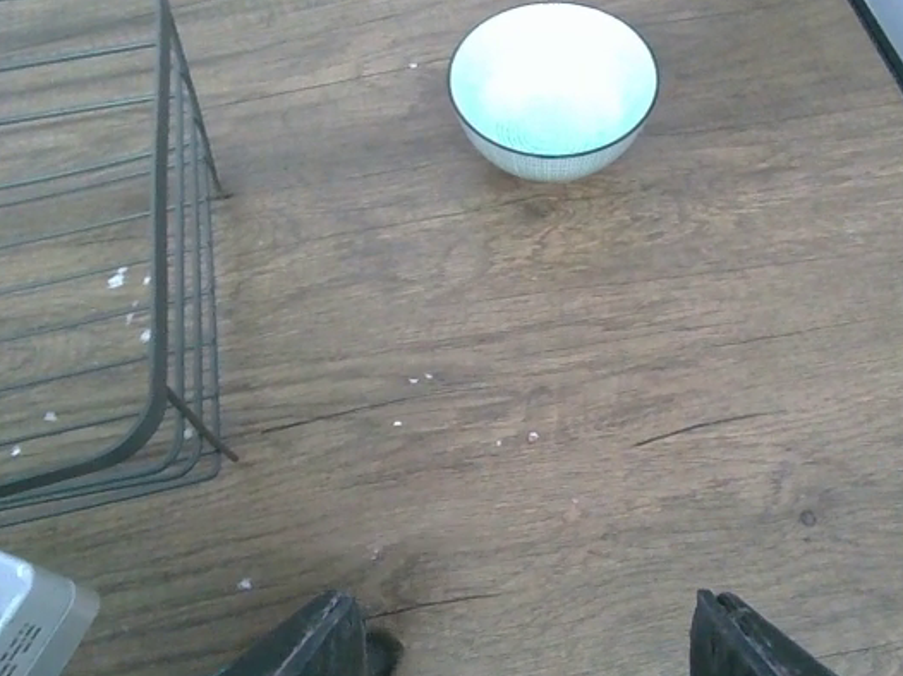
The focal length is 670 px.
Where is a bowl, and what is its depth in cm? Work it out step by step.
Pixel: (551, 83)
Opposite edges: (450, 91), (656, 91)
Apparent size = 656 - 450 = 206 px
Actual size ≈ 11.0 cm
Distance from the camera = focal length · actual size / apparent size = 670 · 11.0 / 206 = 35.8 cm
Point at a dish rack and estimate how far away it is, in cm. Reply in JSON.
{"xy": [95, 182], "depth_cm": 40.8}
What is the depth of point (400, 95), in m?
0.430
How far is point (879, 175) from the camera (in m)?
0.399
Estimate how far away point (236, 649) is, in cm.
30.6
